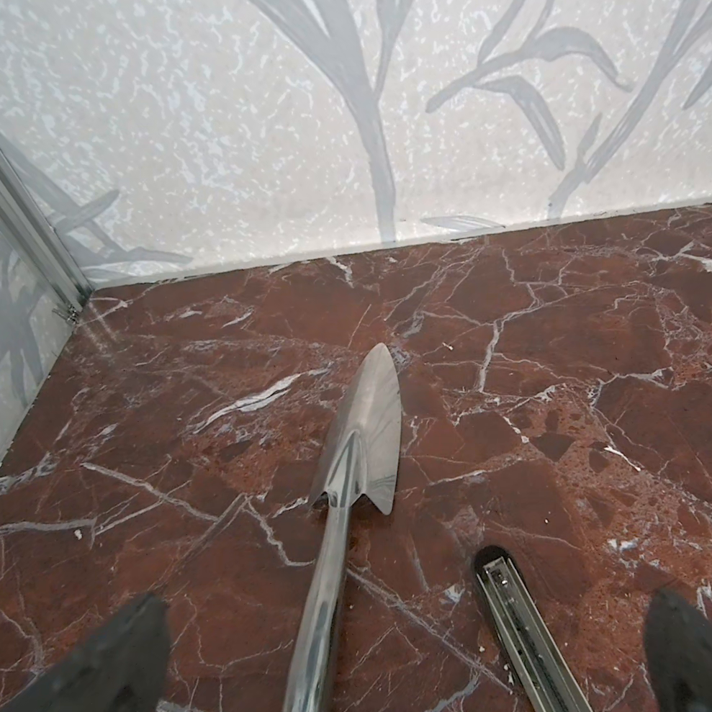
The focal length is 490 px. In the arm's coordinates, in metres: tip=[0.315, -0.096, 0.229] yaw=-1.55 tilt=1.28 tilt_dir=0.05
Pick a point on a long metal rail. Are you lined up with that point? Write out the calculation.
Long metal rail: at (530, 655)
Spot straight below the gripper: below the image
Error right in the image: about 0.054 m
Error up in the image: about 0.046 m
Image right, in the arm's axes = (cos(yaw), sin(yaw)) = (cos(-1.55), sin(-1.55)) = (0.021, -1.000)
Image up, in the arm's axes = (-sin(yaw), cos(yaw)) = (1.000, 0.021)
Move = error right * image right + error up * image up = 0.054 * (0.021, -1.000) + 0.046 * (1.000, 0.021) = (0.047, -0.053) m
New position = tip + move = (0.315, -0.096) + (0.047, -0.053) = (0.362, -0.149) m
Length of the move = sqrt(0.047^2 + (-0.053)^2) = 0.071 m
Lined up (within 0.02 m)? 0.071 >= 0.02, so no
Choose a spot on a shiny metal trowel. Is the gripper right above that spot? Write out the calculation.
Shiny metal trowel: at (365, 429)
Spot straight below the gripper: below the image
Error right in the image: about -0.041 m
Error up in the image: about 0.192 m
Image right, in the arm's axes = (cos(yaw), sin(yaw)) = (cos(-1.55), sin(-1.55)) = (0.021, -1.000)
Image up, in the arm's axes = (-sin(yaw), cos(yaw)) = (1.000, 0.021)
Move = error right * image right + error up * image up = -0.041 * (0.021, -1.000) + 0.192 * (1.000, 0.021) = (0.191, 0.045) m
New position = tip + move = (0.315, -0.096) + (0.191, 0.045) = (0.506, -0.051) m
Length of the move = sqrt(0.191^2 + 0.045^2) = 0.196 m
Lined up (within 0.02 m)? 0.196 >= 0.02, so no
